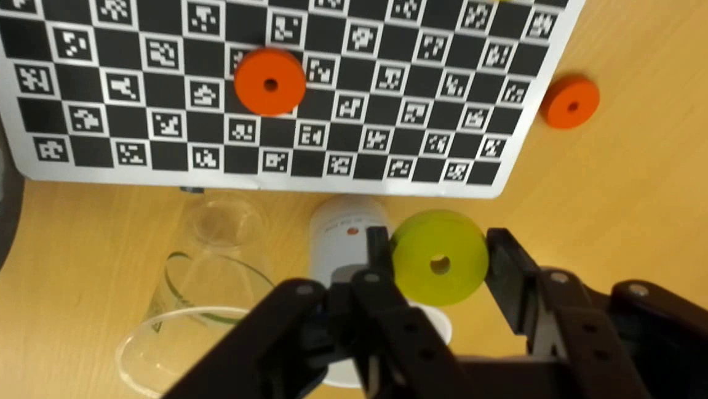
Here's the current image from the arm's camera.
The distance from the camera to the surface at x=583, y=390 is 8 centimetres.
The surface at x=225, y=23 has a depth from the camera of 22 centimetres.
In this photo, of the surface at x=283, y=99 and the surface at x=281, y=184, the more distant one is the surface at x=281, y=184.
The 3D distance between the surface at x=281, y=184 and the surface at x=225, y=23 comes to 10 centimetres.
